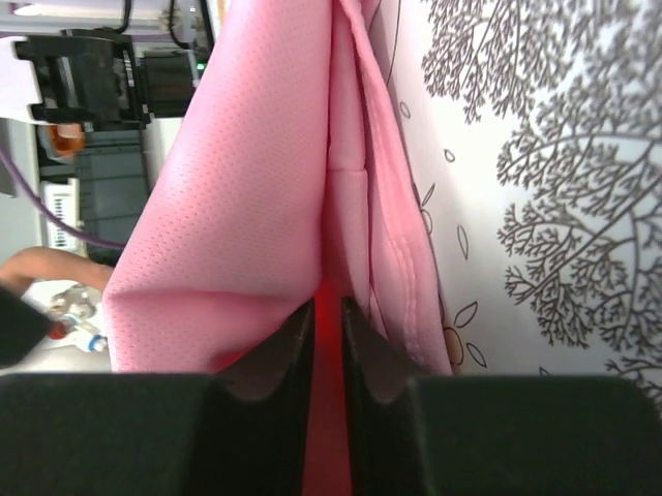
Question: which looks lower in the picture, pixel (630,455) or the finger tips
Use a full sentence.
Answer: Pixel (630,455) is lower in the picture.

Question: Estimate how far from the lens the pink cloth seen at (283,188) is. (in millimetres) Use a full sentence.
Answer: Measured from the camera, the pink cloth is 102 millimeters away.

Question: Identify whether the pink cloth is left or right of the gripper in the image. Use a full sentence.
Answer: In this image, the pink cloth sits on the gripper's left.

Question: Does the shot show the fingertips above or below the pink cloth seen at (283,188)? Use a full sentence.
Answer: In the shot, the fingertips are below the pink cloth seen at (283,188).

